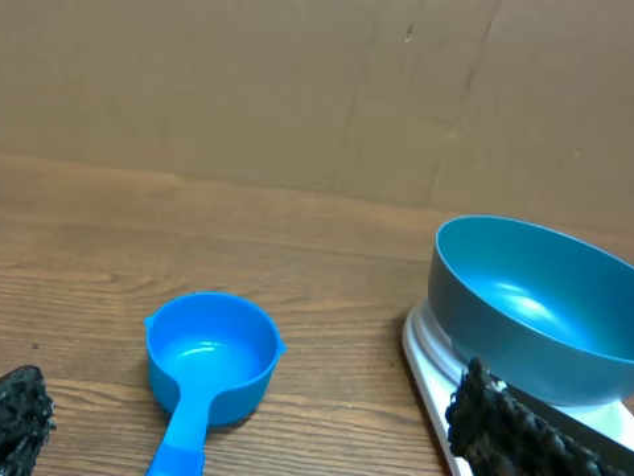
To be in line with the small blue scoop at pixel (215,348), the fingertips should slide 0.033 m to the left.
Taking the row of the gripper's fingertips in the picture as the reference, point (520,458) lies below it.
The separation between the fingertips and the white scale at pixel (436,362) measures 0.263 m.
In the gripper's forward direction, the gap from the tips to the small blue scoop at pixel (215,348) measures 0.179 m.
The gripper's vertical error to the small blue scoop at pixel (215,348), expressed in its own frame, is 0.140 m down.
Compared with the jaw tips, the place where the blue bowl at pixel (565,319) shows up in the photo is higher.
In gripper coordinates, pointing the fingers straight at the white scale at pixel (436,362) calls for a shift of 0.131 m to the right and 0.149 m down.
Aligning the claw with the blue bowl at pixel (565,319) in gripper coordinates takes 0.255 m to the right and 0.144 m down.
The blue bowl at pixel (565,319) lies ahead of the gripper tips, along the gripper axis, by 0.219 m.
